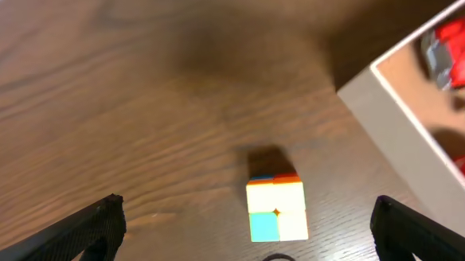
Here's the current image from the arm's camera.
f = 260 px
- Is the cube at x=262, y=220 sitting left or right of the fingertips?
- right
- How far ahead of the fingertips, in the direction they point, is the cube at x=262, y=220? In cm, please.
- about 9.2 centimetres
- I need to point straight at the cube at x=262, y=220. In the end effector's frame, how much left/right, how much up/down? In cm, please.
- right: 1.7 centimetres and down: 10.6 centimetres
